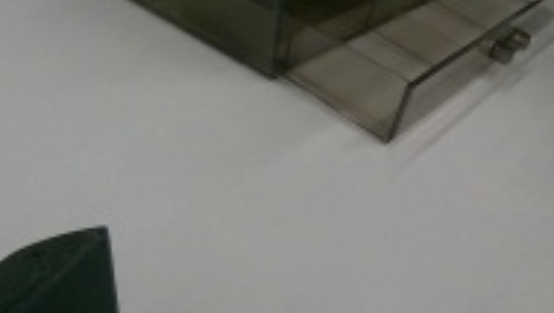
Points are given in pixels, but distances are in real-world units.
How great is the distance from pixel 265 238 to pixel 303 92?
0.327 feet

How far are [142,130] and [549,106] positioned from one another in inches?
8.21

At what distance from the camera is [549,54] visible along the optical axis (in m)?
0.377

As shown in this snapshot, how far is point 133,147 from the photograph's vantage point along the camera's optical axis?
258 mm

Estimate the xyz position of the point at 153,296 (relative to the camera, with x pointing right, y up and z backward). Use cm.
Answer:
(-3.8, -4.4, -20.2)

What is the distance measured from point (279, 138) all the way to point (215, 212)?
54 millimetres

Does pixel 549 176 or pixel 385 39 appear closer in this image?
pixel 549 176

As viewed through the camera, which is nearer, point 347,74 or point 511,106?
point 347,74

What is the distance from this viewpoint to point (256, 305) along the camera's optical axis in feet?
0.668

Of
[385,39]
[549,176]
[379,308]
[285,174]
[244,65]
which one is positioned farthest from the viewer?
[385,39]

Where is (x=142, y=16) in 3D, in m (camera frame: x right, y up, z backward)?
(-0.066, 0.070, -0.340)

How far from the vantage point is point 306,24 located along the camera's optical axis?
0.293 metres

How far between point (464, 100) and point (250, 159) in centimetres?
12.5

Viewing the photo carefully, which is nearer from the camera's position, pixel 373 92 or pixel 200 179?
pixel 200 179

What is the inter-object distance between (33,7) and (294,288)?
0.206m

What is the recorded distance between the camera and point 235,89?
0.982 ft

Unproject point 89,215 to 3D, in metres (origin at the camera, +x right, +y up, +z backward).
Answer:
(-0.063, -0.020, -0.227)

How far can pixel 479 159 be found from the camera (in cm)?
28.2

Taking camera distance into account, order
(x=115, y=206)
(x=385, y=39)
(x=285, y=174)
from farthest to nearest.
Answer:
(x=385, y=39) > (x=285, y=174) > (x=115, y=206)

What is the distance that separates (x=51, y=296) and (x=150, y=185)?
16.9cm

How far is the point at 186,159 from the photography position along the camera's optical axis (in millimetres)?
257

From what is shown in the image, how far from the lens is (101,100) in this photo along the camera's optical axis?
279 millimetres

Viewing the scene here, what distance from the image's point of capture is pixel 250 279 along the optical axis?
21.2cm
